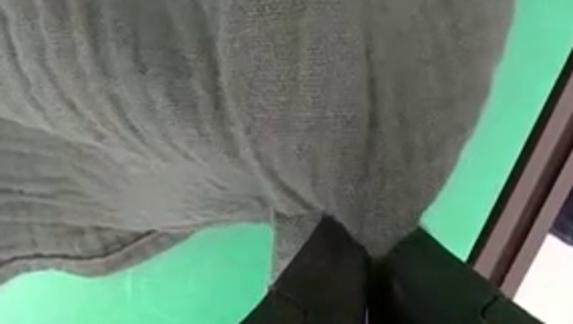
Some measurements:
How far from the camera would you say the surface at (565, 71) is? 22.1 centimetres
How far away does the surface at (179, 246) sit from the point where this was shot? 23.5 centimetres
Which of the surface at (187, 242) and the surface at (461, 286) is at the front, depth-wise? the surface at (461, 286)
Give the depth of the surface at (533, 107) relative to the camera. 22.4 centimetres
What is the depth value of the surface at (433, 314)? 7.0 centimetres
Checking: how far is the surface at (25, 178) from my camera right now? 20.1 centimetres
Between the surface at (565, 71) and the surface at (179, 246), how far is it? 14.8 centimetres
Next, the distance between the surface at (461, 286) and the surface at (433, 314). 0.8 centimetres
